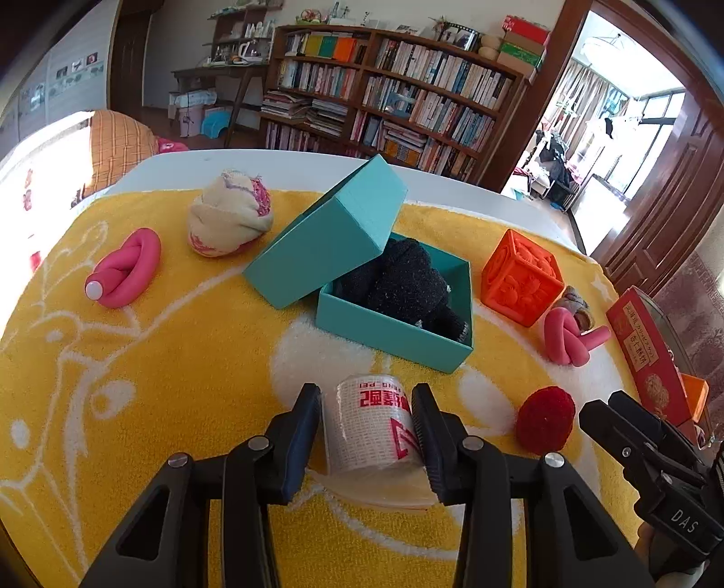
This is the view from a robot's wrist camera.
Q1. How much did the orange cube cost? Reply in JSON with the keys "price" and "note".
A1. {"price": null, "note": "The photo doesn't show what the cube cost, so I can't tell."}

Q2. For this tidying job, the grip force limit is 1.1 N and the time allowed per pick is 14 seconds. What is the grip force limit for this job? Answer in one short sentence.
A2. The grip force limit is 1.1 N.

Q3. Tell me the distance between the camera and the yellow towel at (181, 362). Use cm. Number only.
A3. 12.1

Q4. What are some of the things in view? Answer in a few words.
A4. Teal box, orange cube, pink knots, bookshelf, yellow cloth

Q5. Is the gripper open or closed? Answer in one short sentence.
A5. The gripper is partly open, with its fingers on either side of a white cylinder with red markings.

